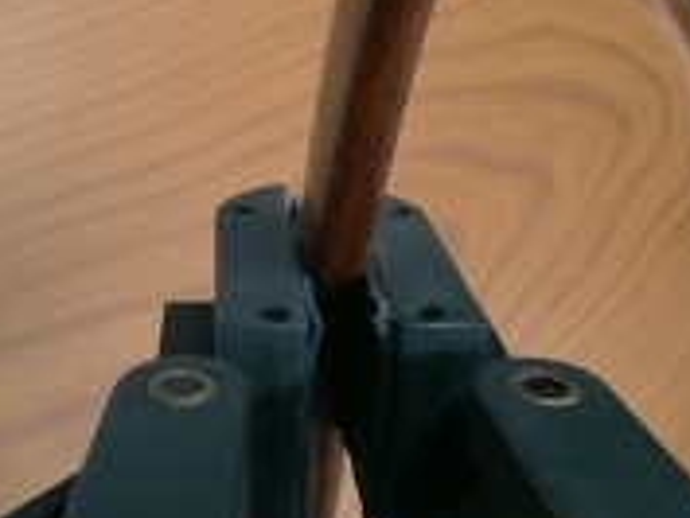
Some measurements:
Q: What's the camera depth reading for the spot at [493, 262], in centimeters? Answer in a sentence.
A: It's roughly 25.0cm from the lens.
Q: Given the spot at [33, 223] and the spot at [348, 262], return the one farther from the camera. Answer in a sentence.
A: The spot at [33, 223] lies farther out.
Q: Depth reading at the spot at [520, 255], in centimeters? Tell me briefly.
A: Somewhere near 25.8cm.
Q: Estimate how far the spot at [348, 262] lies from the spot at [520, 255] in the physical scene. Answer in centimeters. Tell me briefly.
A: About 17.6cm, straight-line.
